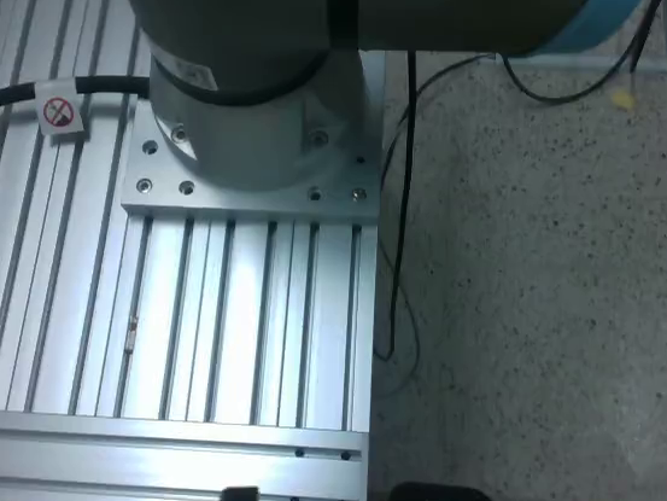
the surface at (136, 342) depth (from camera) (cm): 49.4
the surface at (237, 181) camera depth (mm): 499
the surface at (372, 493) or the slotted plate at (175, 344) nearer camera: slotted plate at (175, 344)
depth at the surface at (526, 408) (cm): 122.8
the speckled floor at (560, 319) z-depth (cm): 127.3
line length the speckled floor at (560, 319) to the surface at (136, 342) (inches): 36.9
